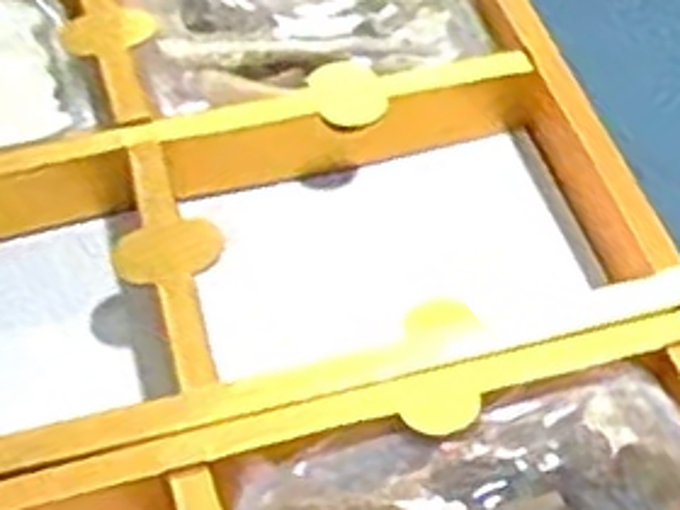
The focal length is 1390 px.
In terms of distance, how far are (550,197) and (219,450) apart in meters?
0.26

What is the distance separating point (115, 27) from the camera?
64.7 centimetres

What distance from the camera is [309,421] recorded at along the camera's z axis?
1.622 ft

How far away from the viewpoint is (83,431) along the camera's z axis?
1.626 feet

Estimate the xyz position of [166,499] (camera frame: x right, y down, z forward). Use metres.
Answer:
(-0.060, 0.085, 0.484)

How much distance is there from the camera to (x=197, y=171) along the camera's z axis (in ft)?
2.01

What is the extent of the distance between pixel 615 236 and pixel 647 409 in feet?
0.74

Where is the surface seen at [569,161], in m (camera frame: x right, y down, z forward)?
(0.113, -0.046, 0.682)

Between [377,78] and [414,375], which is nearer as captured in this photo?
[414,375]

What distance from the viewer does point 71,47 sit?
63.8 cm

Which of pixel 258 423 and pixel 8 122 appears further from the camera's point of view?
pixel 8 122

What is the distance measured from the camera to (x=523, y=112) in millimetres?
654

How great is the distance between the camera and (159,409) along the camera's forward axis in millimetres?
499

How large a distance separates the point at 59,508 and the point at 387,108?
235mm

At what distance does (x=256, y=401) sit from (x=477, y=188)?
204 mm

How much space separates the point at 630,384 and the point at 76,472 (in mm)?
200

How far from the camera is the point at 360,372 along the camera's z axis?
510mm

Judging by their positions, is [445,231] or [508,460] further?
[445,231]

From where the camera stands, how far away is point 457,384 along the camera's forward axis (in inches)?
19.87

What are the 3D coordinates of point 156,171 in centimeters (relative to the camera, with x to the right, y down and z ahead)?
(-8.0, -3.6, 60.7)

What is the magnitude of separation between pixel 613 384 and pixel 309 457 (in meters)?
0.11
